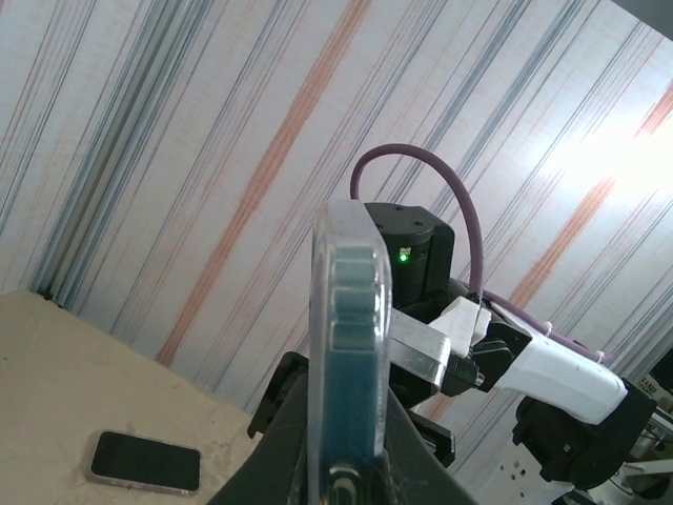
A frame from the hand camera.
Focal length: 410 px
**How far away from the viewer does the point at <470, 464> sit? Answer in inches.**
Roughly 33.7 inches

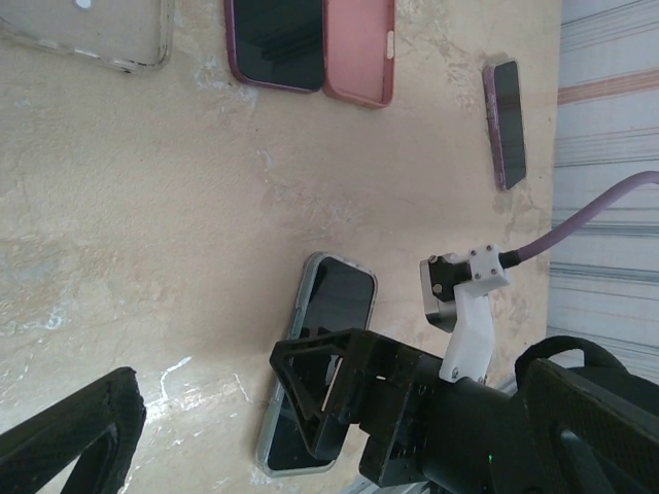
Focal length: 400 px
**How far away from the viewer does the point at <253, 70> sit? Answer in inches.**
Roughly 9.4 inches

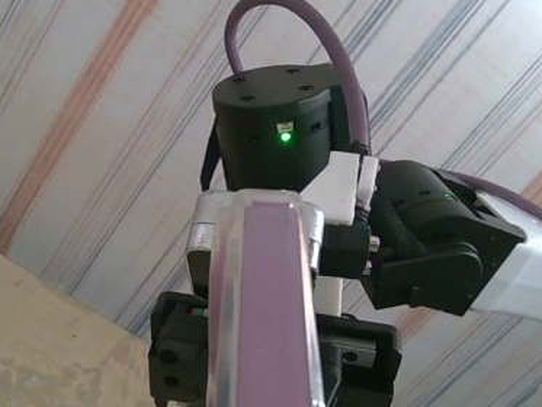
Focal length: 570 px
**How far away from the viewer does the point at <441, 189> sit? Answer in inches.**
Roughly 12.4 inches

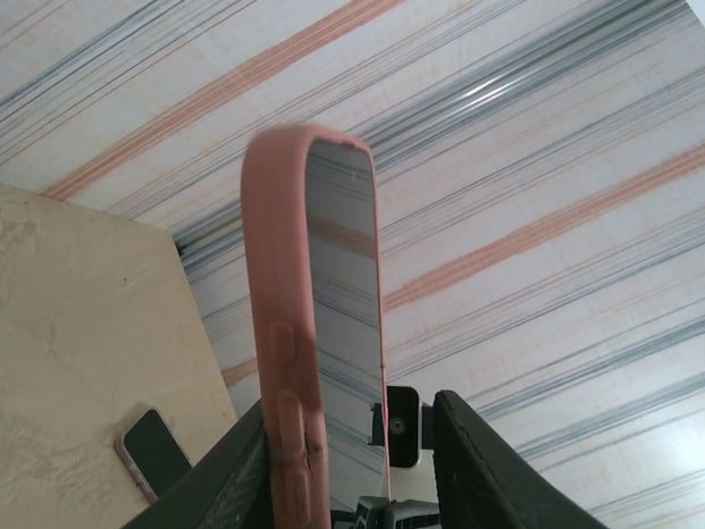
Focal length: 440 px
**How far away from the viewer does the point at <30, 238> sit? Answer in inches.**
Roughly 19.4 inches

